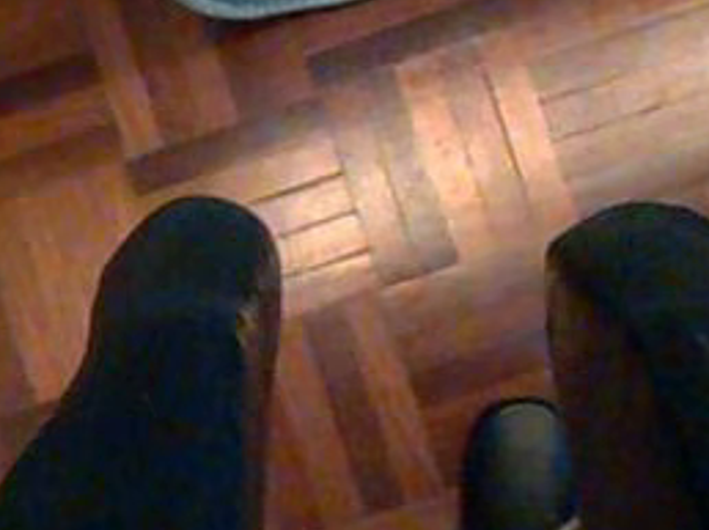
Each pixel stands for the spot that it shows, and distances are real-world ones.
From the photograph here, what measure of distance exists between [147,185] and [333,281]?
0.130 m

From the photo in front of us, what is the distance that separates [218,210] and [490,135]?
562 mm

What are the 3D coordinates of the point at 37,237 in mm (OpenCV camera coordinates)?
(-197, -17, 694)

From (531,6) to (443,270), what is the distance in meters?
0.166

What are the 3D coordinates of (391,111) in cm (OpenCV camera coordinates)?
(2.2, -9.3, 67.3)

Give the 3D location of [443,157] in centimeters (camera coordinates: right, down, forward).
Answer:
(5.3, -6.5, 67.1)

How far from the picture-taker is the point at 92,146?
2.260 ft

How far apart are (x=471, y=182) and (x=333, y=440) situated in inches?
6.92

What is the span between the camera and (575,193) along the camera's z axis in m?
0.667

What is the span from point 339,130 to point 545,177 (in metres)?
0.126

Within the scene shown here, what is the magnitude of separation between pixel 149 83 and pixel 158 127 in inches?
1.09

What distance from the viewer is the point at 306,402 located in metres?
0.684

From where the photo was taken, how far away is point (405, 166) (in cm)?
67.3

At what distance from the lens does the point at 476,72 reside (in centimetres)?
66.8

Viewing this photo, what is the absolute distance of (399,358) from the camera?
67.8 centimetres

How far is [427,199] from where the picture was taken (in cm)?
67.3

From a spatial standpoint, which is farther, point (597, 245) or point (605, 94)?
point (605, 94)

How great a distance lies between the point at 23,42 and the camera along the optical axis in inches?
27.16

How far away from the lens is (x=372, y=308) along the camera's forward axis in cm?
67.8
